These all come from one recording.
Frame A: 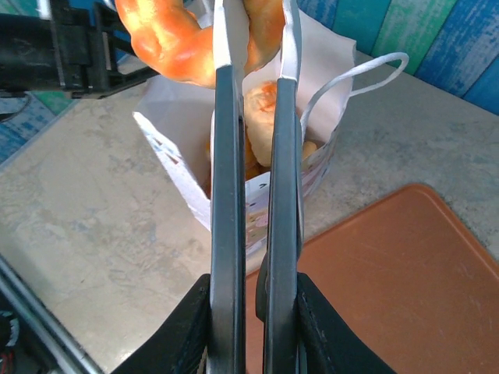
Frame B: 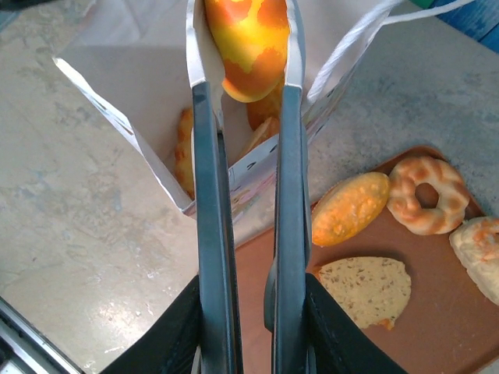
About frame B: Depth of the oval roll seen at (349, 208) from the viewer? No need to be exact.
Estimated at 14 inches.
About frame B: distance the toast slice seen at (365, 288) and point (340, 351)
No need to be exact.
14 inches
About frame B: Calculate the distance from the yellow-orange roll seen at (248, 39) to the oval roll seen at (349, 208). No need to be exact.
Best guess: 10 inches.
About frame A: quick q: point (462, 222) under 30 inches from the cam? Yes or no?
yes
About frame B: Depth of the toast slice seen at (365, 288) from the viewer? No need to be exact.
Approximately 14 inches.
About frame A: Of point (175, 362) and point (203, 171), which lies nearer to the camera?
Point (175, 362) is closest.
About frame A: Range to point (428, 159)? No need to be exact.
Maybe 20 inches.
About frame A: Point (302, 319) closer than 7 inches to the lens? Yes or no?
yes
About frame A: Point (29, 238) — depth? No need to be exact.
Roughly 20 inches from the viewpoint.
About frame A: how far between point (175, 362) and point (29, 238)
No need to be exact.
Roughly 23 inches.
